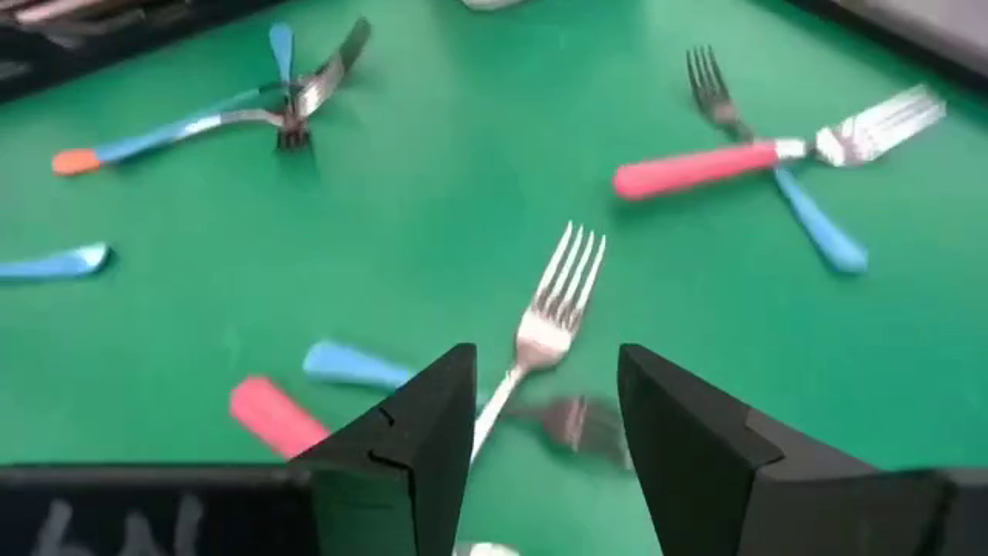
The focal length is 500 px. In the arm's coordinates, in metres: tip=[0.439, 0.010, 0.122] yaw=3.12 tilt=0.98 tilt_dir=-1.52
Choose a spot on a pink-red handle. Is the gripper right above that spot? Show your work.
Pink-red handle: pixel (664, 176)
Going straight down, the gripper lands at: (560, 490)
Gap right in the image ≈ 0.069 m
Gap up in the image ≈ 0.157 m
Image right, in the arm's axes = (cos(yaw), sin(yaw)) = (cos(3.12), sin(3.12)) = (-1.000, 0.022)
Image up, in the arm's axes = (-sin(yaw), cos(yaw)) = (-0.022, -1.000)
Move = gap right · image right + gap up · image up = 0.069 · (-1.000, 0.022) + 0.157 · (-0.022, -1.000) = (-0.072, -0.155) m
Goal = tip + move = (0.439, 0.010) + (-0.072, -0.155) = (0.367, -0.145) m
Distance to move = √((-0.072)² + (-0.155)²) = 0.171 m
Lined up (within 0.02 m)? 0.171 ≥ 0.02, so no
